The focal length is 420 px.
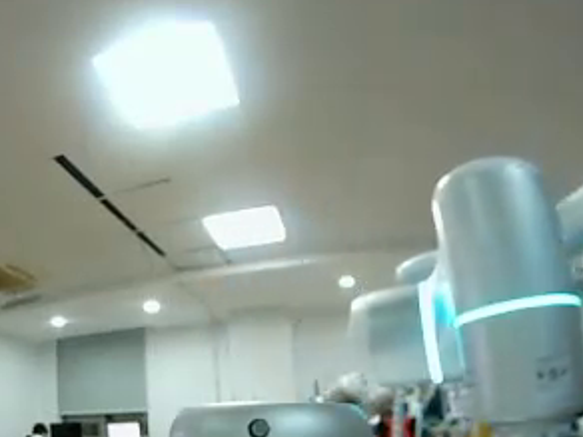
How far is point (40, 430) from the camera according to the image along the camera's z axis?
173.07 inches

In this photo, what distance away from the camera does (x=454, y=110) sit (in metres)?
2.449

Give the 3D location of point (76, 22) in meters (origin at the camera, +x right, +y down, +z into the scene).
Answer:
(-0.930, -0.967, 1.619)

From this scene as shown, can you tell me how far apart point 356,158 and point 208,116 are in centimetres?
105.6

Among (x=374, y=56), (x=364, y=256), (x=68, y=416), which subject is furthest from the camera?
(x=68, y=416)

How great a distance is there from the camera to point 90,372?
16.594ft

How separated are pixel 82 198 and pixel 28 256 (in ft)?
3.814

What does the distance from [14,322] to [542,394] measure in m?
5.819

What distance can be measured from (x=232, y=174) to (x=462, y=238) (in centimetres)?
270.2

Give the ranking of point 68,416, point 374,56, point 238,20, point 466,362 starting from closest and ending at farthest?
point 466,362 → point 238,20 → point 374,56 → point 68,416

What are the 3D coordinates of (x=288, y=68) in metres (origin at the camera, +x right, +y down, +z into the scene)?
(-0.012, -0.792, 2.119)

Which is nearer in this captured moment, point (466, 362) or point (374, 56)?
point (466, 362)

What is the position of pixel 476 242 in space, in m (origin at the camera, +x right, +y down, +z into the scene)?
(0.126, 0.011, 0.273)

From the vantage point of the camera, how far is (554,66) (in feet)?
6.640

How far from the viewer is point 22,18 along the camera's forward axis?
1492mm

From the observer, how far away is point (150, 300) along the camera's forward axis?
15.216 ft

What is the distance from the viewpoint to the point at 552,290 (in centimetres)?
23.8

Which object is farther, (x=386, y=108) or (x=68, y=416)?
(x=68, y=416)

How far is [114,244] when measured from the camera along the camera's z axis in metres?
3.518

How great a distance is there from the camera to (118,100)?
6.539ft

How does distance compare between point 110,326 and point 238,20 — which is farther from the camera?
point 110,326

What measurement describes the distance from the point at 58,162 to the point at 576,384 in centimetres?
276.5

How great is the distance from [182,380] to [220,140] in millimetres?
3659
